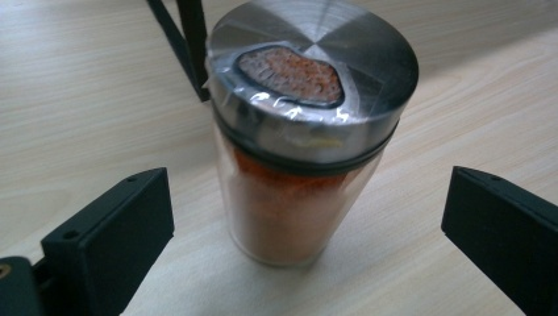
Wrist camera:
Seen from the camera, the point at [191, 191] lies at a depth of 20.0 cm.
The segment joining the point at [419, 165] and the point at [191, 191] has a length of 17.6 cm.
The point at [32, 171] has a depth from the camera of 19.7 cm.
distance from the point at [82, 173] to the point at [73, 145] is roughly 2.8 cm
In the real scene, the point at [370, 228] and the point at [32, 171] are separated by 23.7 cm, point to point.
